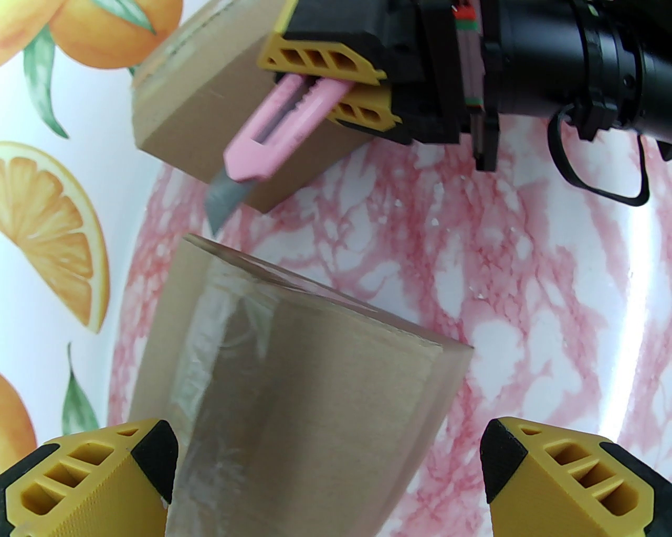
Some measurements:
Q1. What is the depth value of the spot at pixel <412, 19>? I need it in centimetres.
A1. 8.8

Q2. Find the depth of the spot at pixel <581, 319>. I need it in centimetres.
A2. 20.5

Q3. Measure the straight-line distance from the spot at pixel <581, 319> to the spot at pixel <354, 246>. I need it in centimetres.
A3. 20.0

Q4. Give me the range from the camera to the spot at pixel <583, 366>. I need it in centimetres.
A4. 19.7

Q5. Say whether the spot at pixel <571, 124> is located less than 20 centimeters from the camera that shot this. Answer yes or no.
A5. yes

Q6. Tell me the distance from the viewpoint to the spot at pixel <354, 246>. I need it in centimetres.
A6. 30.5

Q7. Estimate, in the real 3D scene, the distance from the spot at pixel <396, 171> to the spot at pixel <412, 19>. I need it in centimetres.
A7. 21.6

